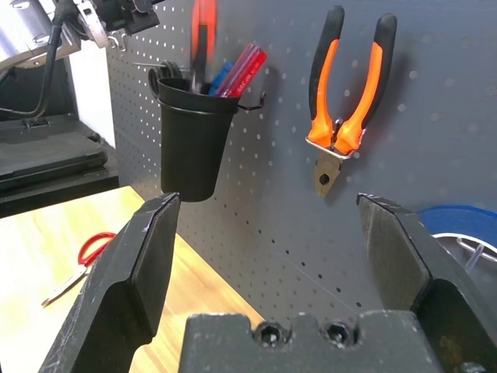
[INFO] width of the black cup in scene (centimetres): 6.6
[INFO] closest between the scissors seen at (85, 262) and the black cup: black cup
